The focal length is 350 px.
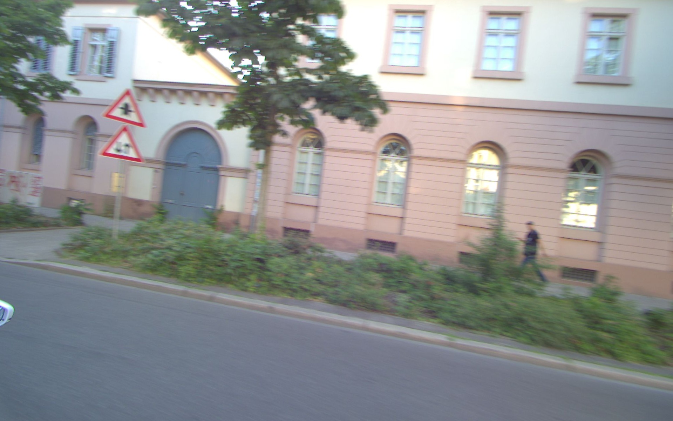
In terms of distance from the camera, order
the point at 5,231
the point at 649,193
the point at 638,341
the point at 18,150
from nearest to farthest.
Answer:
the point at 638,341 → the point at 5,231 → the point at 649,193 → the point at 18,150

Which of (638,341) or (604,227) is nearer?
(638,341)

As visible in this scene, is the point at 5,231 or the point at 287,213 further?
the point at 287,213

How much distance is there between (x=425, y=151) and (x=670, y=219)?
7410 mm

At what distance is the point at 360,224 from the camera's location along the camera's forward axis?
12127mm

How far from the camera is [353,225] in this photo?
12.2 meters

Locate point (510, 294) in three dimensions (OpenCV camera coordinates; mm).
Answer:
(3204, 1320, 6407)

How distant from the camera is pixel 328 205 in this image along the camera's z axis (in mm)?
12342

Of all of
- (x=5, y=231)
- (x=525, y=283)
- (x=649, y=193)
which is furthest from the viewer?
(x=649, y=193)

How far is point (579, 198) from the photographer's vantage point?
11.2 metres

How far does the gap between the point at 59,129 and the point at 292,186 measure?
1054 cm

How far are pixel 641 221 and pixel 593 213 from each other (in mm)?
1195

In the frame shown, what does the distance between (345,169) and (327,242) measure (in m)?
2.57

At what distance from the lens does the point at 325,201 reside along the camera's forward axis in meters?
12.4

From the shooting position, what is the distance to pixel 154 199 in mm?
14208

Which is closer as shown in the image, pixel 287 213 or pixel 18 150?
pixel 287 213

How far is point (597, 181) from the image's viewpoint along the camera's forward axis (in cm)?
1116

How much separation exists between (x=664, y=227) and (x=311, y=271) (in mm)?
10907

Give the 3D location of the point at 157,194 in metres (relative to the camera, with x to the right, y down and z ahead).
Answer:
(-7.41, -0.99, 14.21)

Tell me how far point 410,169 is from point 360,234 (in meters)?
2.79

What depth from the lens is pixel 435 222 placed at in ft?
38.1

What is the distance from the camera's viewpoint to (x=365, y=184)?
39.7ft

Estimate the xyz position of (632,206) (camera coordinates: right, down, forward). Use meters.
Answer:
(8.95, -0.41, 10.51)
